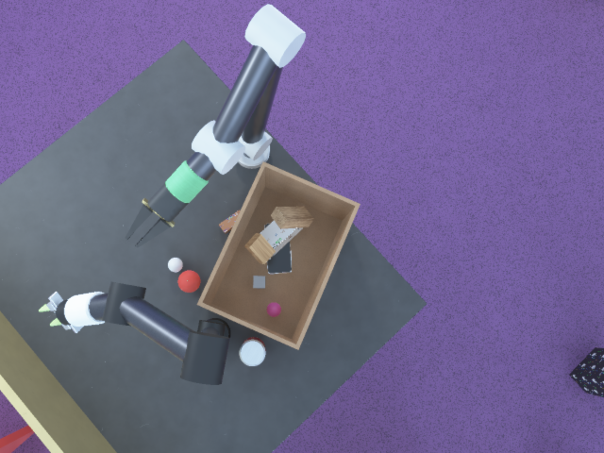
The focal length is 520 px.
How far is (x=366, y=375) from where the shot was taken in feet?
7.737

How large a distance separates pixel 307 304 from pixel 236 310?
0.196m

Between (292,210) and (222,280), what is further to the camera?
(222,280)

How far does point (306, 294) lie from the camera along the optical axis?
1453 mm

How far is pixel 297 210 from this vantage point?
1359mm

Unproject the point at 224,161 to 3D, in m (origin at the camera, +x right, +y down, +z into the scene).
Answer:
(-0.162, -0.134, 1.081)

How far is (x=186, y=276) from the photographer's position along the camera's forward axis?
138.8 centimetres

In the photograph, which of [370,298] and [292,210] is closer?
[292,210]

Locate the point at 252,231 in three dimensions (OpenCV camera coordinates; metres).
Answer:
(-0.140, 0.015, 1.470)

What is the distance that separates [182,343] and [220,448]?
690mm

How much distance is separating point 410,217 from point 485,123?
2.012 feet

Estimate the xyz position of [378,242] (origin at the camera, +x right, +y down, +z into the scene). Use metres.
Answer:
(0.360, 0.073, 2.457)

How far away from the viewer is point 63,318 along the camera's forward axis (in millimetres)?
1005

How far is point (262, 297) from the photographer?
1.443 m

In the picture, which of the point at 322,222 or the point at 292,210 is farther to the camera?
the point at 322,222

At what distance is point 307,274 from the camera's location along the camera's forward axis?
1462 millimetres

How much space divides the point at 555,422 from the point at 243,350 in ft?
5.831

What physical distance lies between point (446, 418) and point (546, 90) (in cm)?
166.4

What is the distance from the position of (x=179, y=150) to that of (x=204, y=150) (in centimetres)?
43.5

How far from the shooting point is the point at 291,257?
1.459 metres

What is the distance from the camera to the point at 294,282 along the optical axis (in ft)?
4.776
